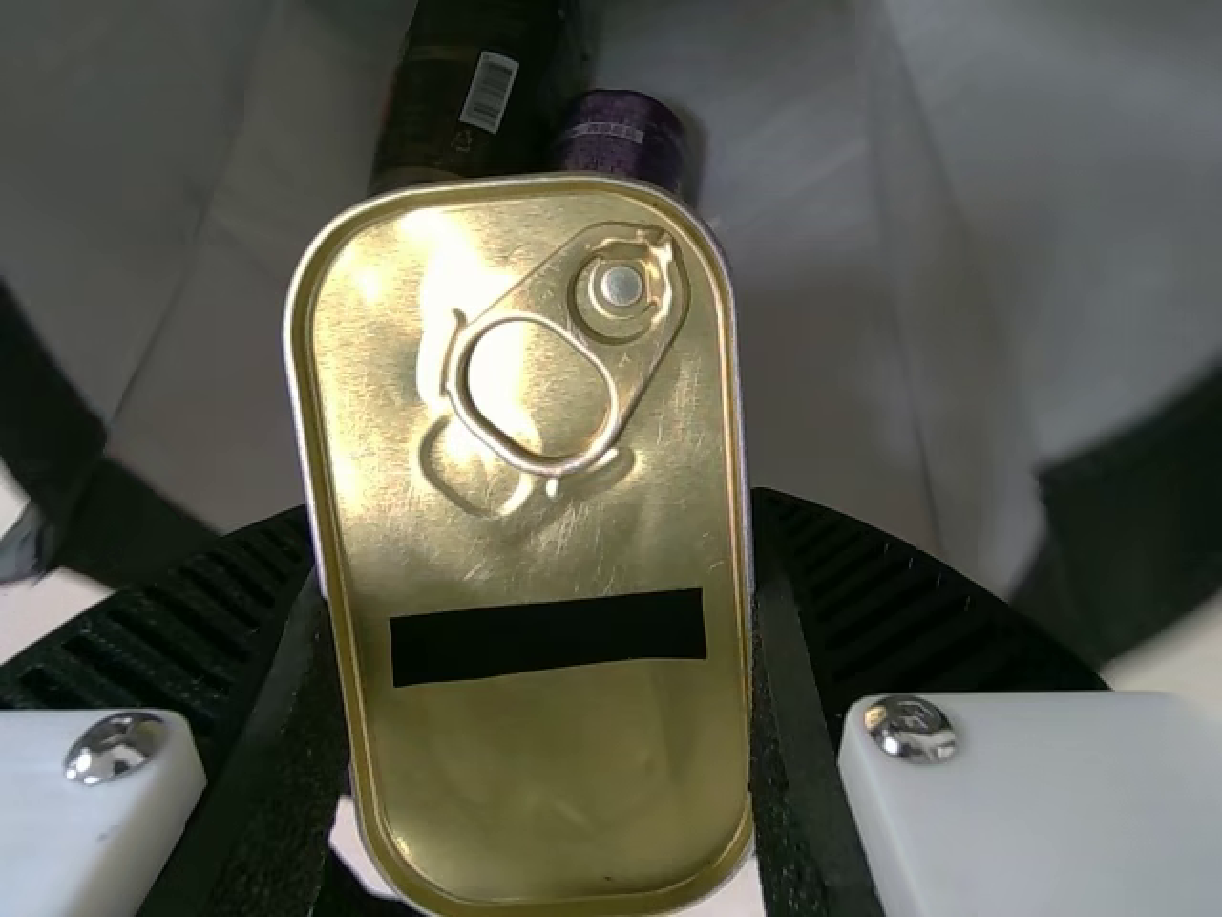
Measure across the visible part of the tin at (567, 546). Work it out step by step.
True span ≈ 5.3 cm
Endpoints: (319, 567), (745, 532)
Span in pixels = √((745 - 319)² + (567 - 532)²) = 427 px
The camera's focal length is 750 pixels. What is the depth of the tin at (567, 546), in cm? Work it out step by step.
Distance = focal length × true span / span in pixels = 750 × 5.3 / 427 = 9.3 cm
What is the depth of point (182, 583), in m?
0.090
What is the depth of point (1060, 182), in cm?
31.6
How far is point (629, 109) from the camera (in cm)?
27.8
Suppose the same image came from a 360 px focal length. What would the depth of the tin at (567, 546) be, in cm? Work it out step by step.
Distance = focal length × true span / span in pixels = 360 × 5.3 / 427 = 4.5 cm
